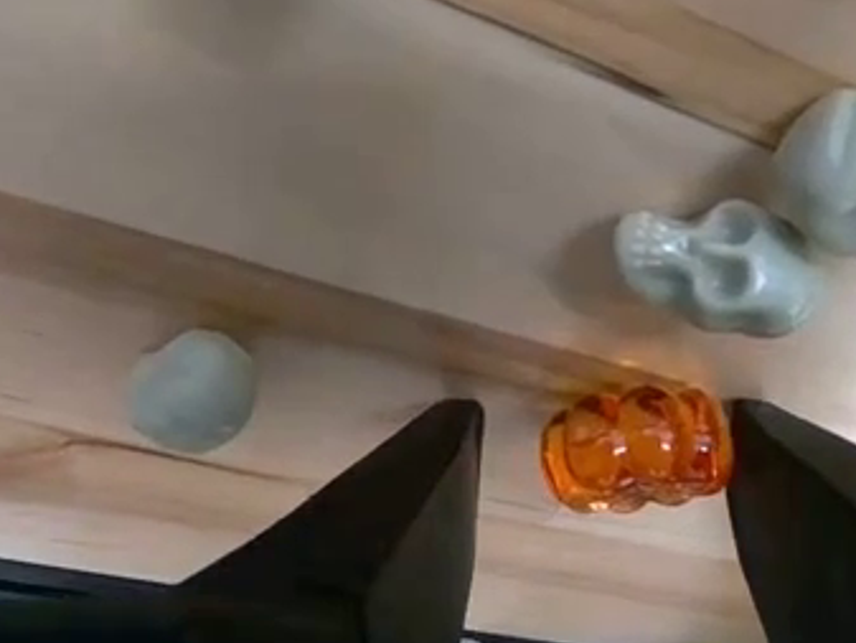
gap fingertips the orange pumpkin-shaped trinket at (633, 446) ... 13 mm
